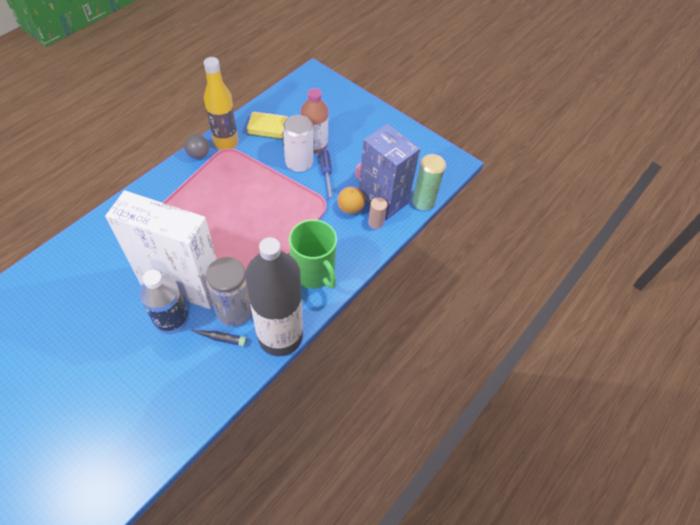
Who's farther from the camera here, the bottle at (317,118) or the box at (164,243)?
The bottle is the more distant one.
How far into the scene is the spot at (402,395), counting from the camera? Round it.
About 1.9 m from the camera.
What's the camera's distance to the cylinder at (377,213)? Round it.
Maybe 1.2 m.
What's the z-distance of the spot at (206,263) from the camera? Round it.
Somewhere near 1.0 m.
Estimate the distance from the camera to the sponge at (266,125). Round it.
1.4 m or so.
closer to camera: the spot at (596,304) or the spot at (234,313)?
Closer: the spot at (234,313)
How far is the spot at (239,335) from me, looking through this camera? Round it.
Approximately 1.1 m.
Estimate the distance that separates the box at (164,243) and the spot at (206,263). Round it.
Around 0.1 m.
